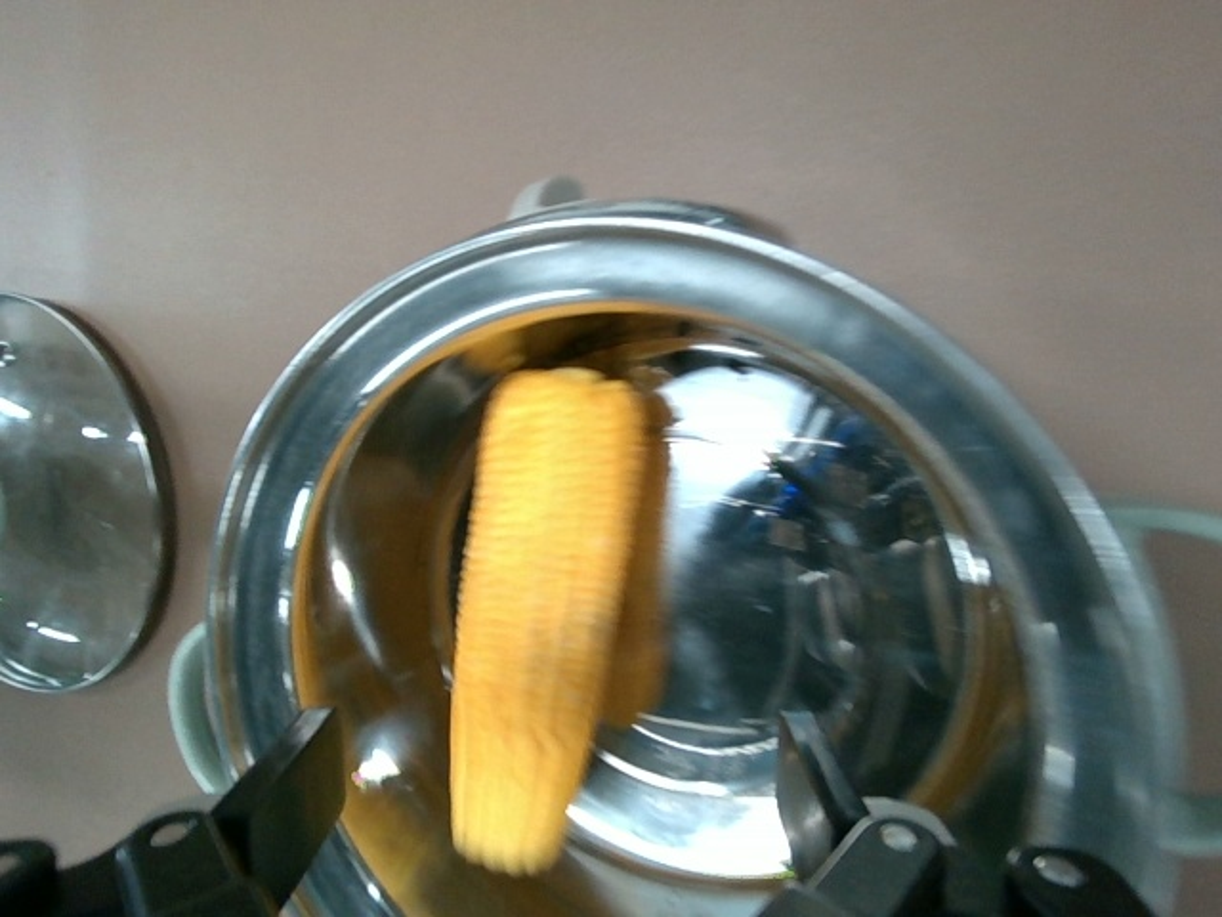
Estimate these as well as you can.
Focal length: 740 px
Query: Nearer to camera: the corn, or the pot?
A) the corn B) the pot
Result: B) the pot
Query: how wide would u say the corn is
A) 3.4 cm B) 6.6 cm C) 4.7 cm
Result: C) 4.7 cm
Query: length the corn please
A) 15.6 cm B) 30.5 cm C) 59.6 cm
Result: A) 15.6 cm
